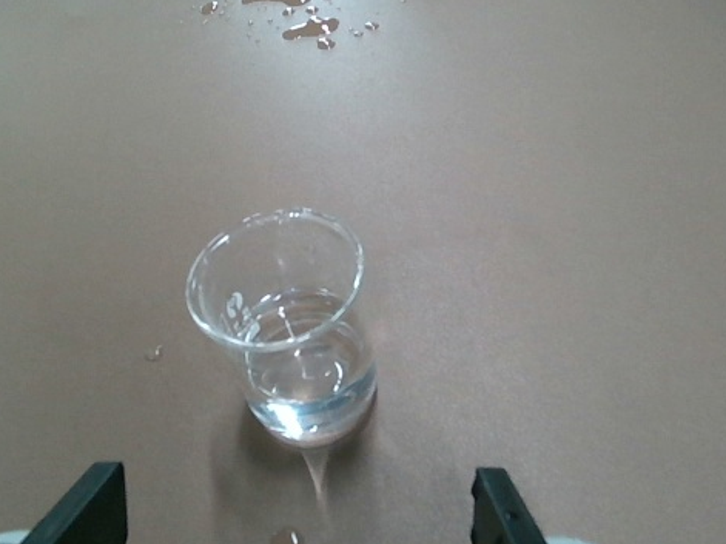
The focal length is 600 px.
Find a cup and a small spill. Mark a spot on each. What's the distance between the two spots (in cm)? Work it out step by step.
Cup: at (273, 288), depth ~ 21.6 cm
Small spill: at (287, 540), depth ~ 17.1 cm
Offset in the image plane ~ 7.1 cm
Depth offset = 21.6 - 17.1 = 4.5 cm
Distance = sqrt(offset in the image plane**2 + depth offset**2) = sqrt(7.1**2 + 4.5**2) = 8.4 cm
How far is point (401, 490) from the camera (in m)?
0.176
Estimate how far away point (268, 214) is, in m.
0.262
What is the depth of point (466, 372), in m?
0.199
